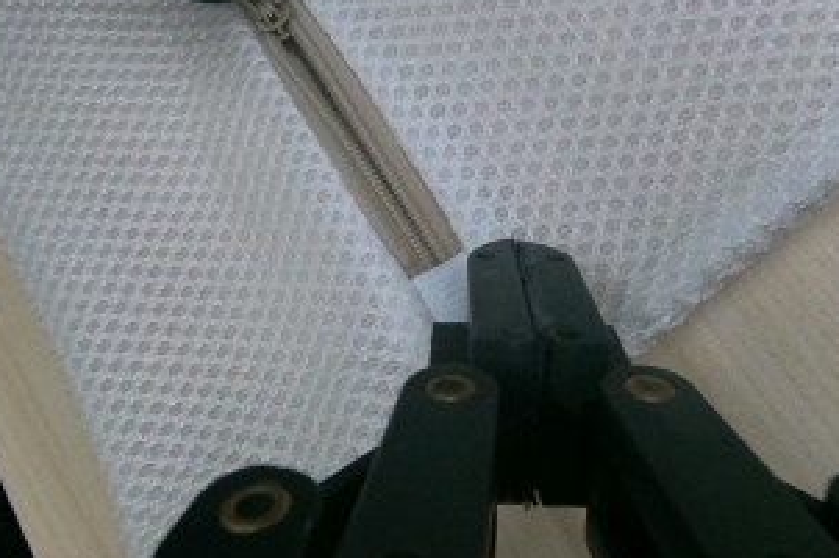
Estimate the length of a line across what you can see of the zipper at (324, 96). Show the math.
True size ≈ 1.3 cm
Edge pixels: (301, 112), (355, 77)
Apparent size = √((355 - 301)² + (112 - 77)²) = 64 px
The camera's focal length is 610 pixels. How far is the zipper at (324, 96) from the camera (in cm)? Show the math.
Distance = focal length · true size / apparent size = 610 · 1.3 / 64 = 12.4 cm
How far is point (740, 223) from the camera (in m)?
0.11
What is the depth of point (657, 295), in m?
0.11
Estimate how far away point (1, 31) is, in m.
0.15
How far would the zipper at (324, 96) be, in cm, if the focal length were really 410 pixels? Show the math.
Distance = focal length · true size / apparent size = 410 · 1.3 / 64 = 8.3 cm
